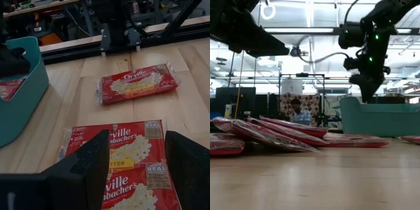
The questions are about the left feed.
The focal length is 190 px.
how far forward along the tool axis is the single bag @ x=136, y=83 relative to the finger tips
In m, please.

Approximately 0.309 m.

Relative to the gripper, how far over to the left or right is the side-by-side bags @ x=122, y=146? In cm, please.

Left: 1.2 cm.

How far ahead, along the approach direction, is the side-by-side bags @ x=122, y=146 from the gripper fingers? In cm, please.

Approximately 15.8 cm.

